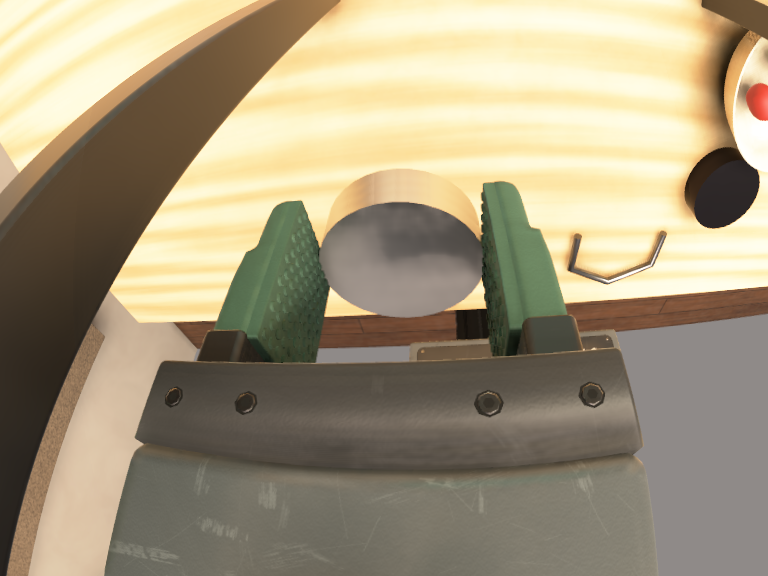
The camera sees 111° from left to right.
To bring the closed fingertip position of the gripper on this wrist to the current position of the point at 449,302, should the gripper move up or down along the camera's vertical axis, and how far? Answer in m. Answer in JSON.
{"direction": "down", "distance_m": 0.023}

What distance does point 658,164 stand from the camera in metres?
0.34

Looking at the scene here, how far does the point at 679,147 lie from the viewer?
315mm

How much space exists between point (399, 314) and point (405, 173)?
56 millimetres

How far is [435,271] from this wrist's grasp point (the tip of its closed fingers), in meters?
0.02

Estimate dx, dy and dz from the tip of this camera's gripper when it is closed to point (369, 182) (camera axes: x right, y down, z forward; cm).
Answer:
(-0.9, -1.6, -0.8)

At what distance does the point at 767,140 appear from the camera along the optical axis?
0.858 ft

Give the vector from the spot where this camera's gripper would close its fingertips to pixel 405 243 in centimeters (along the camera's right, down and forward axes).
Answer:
(0.2, 0.4, -0.6)

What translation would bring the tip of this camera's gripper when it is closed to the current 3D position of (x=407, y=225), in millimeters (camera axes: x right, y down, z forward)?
(2, -1, -12)

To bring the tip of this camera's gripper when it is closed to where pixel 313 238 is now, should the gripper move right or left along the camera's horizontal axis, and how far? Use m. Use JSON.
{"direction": "left", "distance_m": 0.028}

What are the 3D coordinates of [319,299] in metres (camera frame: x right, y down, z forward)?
(-0.022, 0.004, 0.133)

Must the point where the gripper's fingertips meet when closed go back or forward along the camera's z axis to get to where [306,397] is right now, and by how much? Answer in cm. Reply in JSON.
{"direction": "back", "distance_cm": 6.3}

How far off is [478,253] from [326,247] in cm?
4.9

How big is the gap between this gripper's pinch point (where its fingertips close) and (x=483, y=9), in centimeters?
24.7

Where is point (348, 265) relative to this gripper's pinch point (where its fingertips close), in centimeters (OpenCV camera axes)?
(-1.7, 1.0, 0.4)

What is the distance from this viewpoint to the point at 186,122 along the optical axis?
88mm

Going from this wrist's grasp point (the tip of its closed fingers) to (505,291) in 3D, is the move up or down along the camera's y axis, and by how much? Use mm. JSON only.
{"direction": "down", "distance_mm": 18}

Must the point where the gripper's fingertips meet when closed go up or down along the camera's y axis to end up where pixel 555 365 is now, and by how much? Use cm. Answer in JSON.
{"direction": "down", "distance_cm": 3.1}

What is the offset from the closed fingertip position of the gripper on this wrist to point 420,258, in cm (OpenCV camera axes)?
(0.7, 0.8, -0.1)

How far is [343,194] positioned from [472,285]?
55mm
